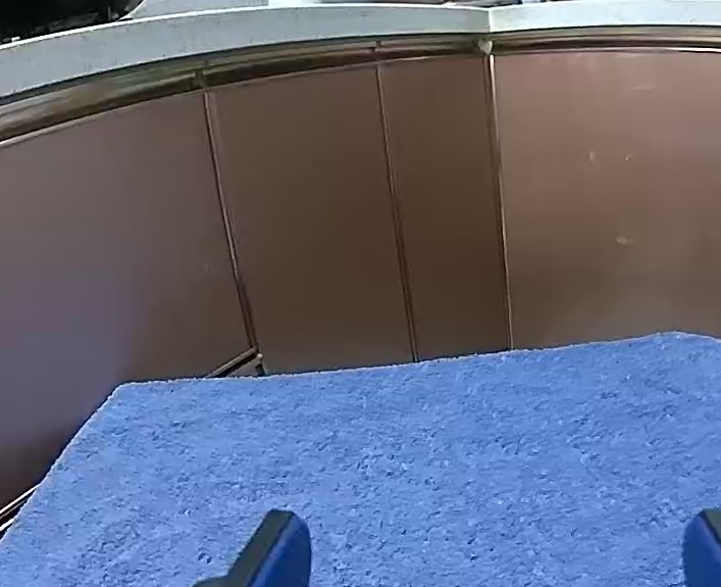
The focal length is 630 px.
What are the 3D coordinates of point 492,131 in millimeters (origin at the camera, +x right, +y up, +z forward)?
(226, 293, 1082)

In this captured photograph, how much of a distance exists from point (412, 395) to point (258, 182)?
1.135 ft

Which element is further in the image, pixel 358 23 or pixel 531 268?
pixel 531 268

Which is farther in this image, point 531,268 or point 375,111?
point 531,268

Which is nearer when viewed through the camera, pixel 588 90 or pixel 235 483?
pixel 235 483

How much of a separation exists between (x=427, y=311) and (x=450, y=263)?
0.09 m

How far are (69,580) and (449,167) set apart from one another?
0.83 m

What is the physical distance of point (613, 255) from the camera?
1025mm

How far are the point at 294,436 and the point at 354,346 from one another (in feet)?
1.36

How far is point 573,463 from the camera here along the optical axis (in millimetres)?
371

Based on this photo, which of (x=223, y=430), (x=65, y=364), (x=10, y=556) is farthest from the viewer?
(x=65, y=364)

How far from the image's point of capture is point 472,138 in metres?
1.04

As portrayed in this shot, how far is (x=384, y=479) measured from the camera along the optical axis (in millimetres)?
396

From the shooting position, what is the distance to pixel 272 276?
2.445ft

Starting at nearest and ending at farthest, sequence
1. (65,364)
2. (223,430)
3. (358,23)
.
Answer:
(223,430) < (65,364) < (358,23)

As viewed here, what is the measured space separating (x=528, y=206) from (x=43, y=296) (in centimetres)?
83.9

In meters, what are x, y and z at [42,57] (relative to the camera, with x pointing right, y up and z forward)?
(-0.287, 0.206, 0.473)

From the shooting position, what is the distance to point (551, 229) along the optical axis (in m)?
1.08

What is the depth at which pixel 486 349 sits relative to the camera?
3.805ft

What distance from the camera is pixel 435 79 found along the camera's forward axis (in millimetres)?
943

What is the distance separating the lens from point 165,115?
601 mm

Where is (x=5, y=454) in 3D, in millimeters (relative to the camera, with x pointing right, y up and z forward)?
(-334, -134, 498)

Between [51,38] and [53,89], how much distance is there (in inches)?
1.82
